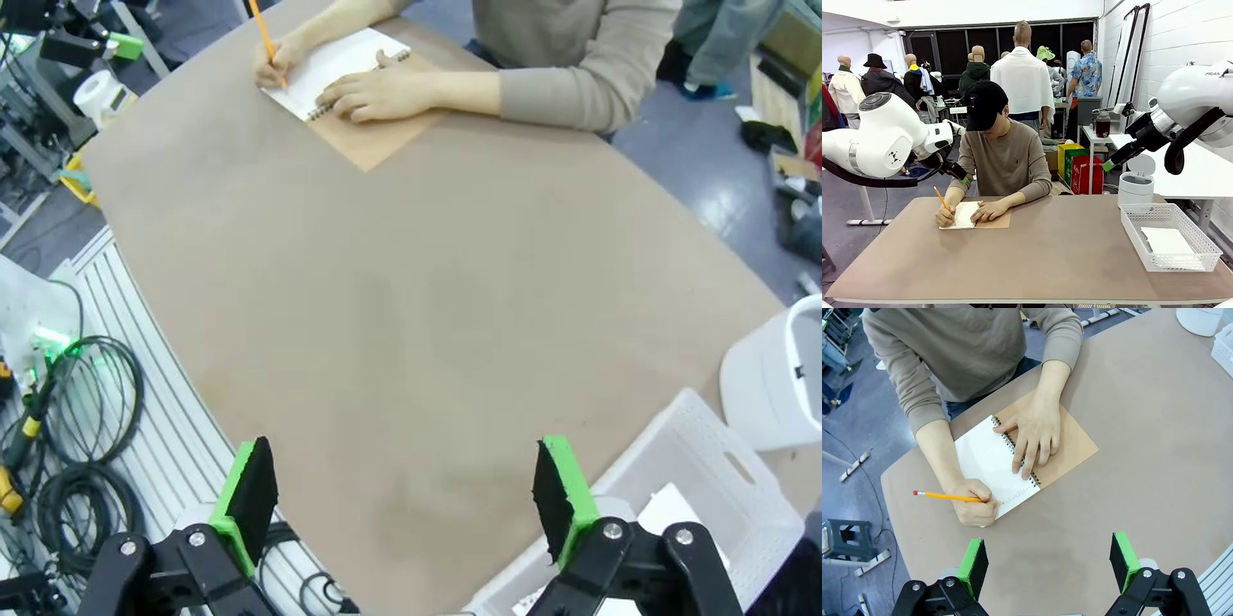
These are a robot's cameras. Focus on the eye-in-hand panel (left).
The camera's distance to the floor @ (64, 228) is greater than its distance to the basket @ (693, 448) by 1.357 m.
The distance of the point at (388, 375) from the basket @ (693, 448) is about 0.335 m.
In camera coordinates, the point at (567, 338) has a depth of 0.477 m.
